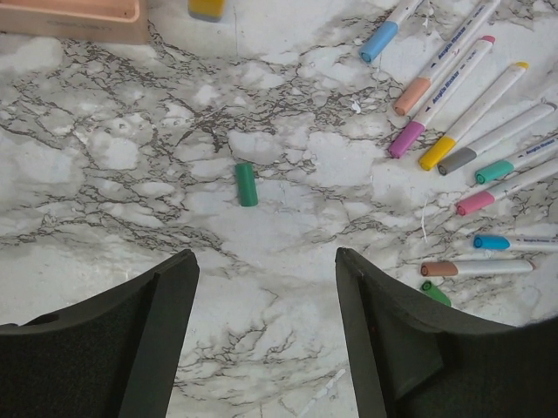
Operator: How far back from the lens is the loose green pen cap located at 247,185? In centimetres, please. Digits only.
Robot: 24.0
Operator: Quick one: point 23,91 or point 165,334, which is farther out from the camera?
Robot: point 23,91
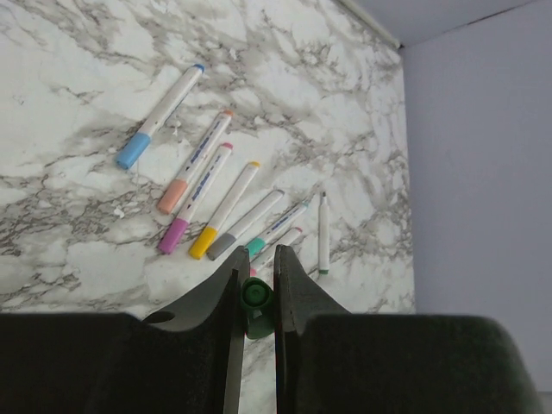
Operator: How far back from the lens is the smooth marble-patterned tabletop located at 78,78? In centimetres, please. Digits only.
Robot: 23.7
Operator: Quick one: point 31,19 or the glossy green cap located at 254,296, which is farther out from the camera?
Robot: point 31,19
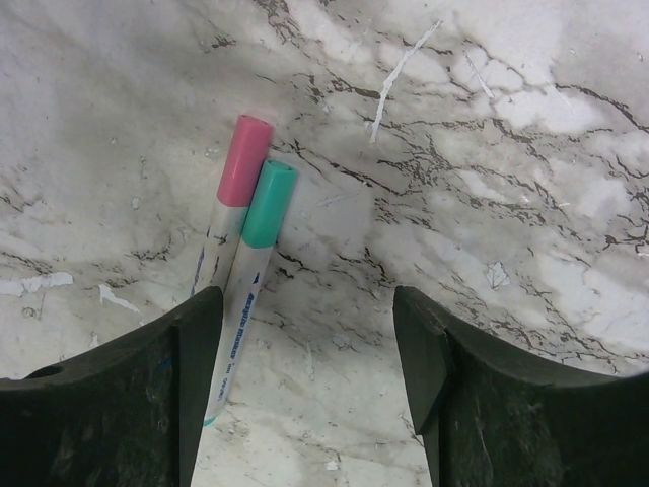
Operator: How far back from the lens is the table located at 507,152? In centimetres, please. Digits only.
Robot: 14.0
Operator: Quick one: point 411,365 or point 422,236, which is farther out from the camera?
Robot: point 422,236
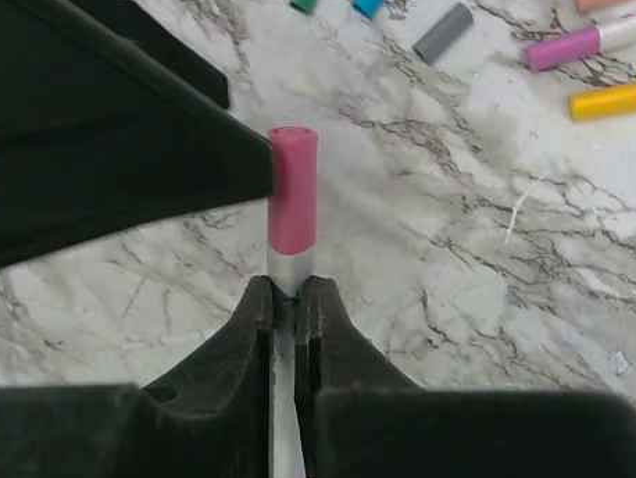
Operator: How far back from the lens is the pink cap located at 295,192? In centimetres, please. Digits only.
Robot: 13.1
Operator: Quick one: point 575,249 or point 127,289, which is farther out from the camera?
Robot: point 127,289
